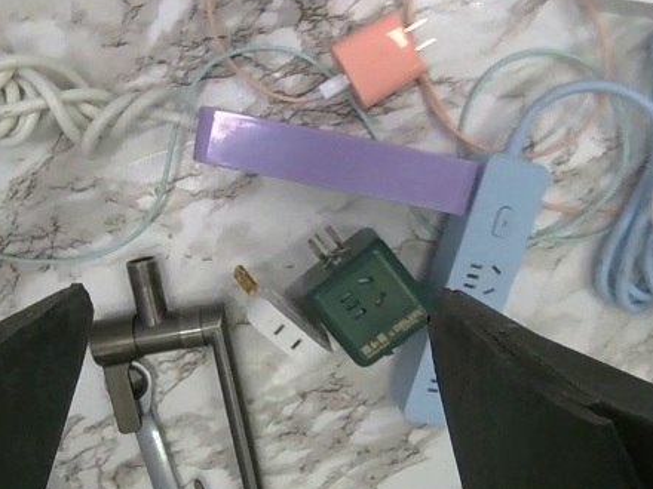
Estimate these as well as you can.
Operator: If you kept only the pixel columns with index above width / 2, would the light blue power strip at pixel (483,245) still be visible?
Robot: yes
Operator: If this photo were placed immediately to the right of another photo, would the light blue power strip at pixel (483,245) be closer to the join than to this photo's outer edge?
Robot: no
